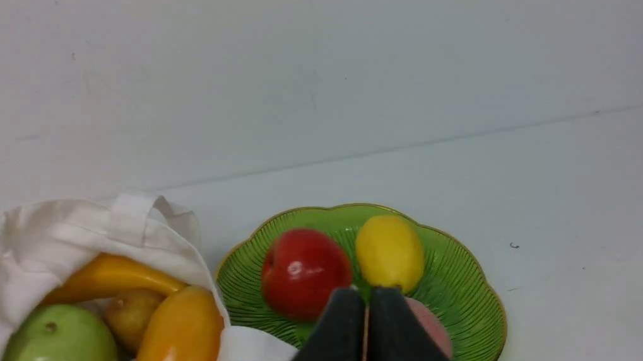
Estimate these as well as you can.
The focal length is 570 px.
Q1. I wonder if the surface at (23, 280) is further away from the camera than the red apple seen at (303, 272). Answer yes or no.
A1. no

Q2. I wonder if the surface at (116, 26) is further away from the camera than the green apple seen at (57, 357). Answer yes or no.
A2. yes

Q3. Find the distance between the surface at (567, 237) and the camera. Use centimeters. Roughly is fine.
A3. approx. 65 centimeters

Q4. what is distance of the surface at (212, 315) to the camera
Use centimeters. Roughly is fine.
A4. approx. 40 centimeters

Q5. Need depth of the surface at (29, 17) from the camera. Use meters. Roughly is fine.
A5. approx. 0.52 meters

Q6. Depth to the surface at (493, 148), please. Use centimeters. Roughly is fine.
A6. approx. 79 centimeters

